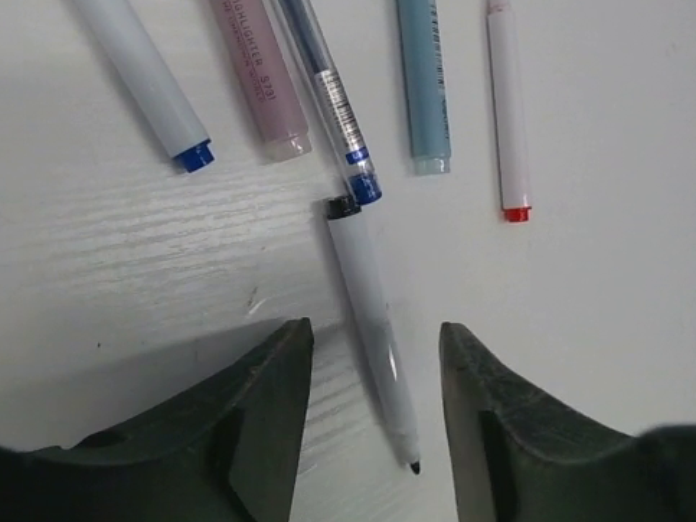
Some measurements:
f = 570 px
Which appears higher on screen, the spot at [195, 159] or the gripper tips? the spot at [195, 159]
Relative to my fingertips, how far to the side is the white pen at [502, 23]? 1.7 in right
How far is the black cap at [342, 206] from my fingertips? 1.4 in
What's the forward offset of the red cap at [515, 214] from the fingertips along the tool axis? 2.2 in
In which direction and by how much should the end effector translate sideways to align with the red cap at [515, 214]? 1.9 in right
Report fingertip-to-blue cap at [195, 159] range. 2.4 in
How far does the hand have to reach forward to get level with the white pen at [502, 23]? 4.0 in
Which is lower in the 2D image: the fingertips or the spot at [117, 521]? the spot at [117, 521]
